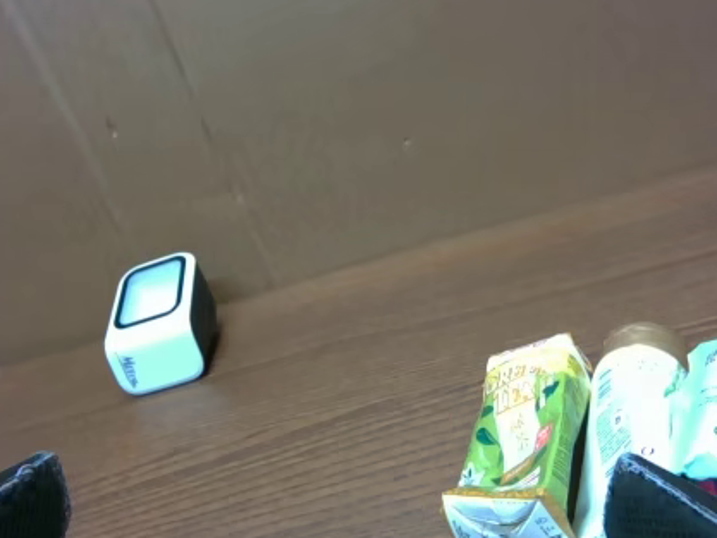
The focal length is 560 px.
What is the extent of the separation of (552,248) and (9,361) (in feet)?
2.270

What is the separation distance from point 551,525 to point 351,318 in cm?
31.6

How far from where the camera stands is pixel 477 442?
0.955 feet

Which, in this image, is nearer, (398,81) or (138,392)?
(138,392)

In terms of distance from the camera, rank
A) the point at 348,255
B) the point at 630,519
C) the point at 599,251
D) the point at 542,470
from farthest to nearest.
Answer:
the point at 348,255, the point at 599,251, the point at 542,470, the point at 630,519

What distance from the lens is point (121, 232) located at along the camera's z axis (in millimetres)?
639

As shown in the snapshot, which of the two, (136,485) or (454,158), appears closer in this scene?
(136,485)

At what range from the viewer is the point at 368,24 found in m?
0.537

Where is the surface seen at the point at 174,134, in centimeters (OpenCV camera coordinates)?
(-19.7, -14.3, 58.8)

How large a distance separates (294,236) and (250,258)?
0.061m

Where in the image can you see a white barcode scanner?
(160, 324)

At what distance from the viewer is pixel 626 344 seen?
0.312 meters

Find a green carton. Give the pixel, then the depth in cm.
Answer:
(525,449), 26.8 cm

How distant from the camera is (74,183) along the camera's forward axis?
0.616m

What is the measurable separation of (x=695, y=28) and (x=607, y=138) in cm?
11.7

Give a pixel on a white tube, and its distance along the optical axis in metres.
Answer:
(630, 423), 0.259 metres

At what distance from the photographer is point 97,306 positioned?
682 mm

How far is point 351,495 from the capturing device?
33.6 centimetres

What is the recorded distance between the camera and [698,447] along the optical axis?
0.217 meters

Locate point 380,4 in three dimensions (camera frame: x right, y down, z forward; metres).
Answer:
(0.020, -0.249, 0.528)
